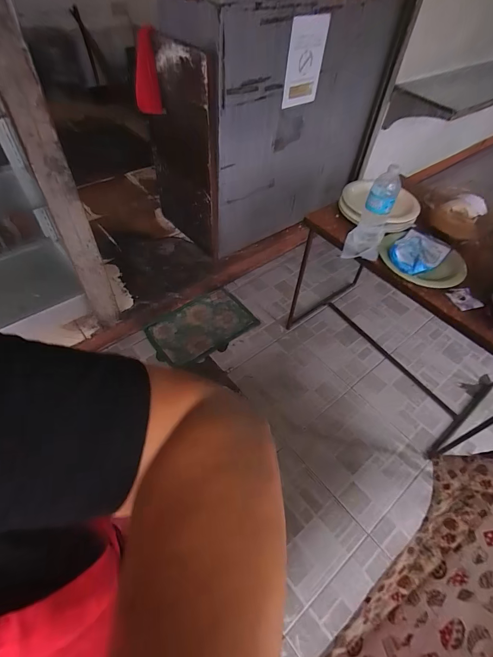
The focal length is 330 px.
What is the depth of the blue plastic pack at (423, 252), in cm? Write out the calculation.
Edge pixels: (431, 235), (401, 272)
True span ≈ 14.5 cm
Span in the image = √((431 - 401)² + (272 - 235)²) = 48 px
Distance from the camera = focal length · true span / span in the image = 330 · 14.5 / 48 = 99.7 cm
